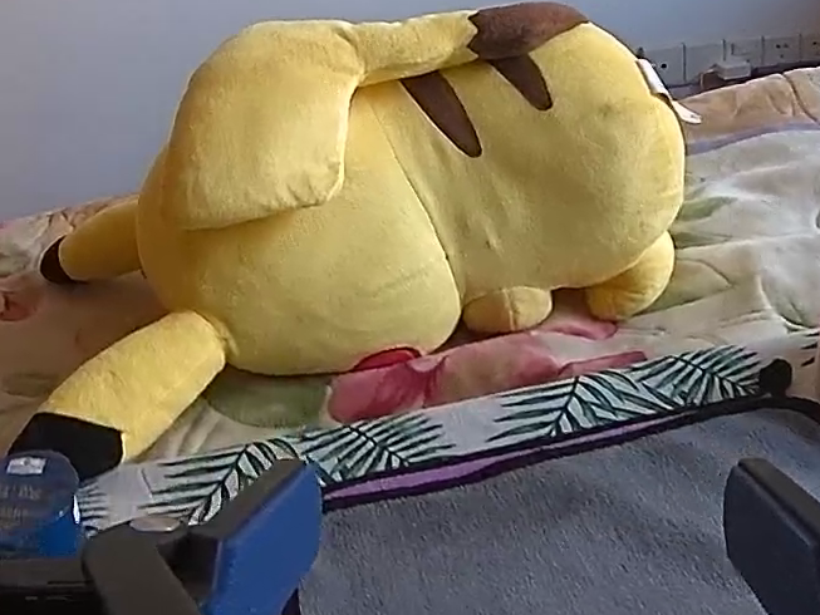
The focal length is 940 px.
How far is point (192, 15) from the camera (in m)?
1.49
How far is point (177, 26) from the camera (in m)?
1.49
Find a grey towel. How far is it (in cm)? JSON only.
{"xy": [565, 595], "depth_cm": 39.7}
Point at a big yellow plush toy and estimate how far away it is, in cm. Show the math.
Pixel: (348, 192)
Edges: (269, 23), (368, 355)
Size in the image = sqrt((368 - 269)^2 + (355 - 23)^2) = 346 px
Physical size ≈ 22.7 cm
Distance = focal length * physical size / size in the image = 940 * 22.7 / 346 = 61.7 cm
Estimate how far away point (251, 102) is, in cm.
54.7
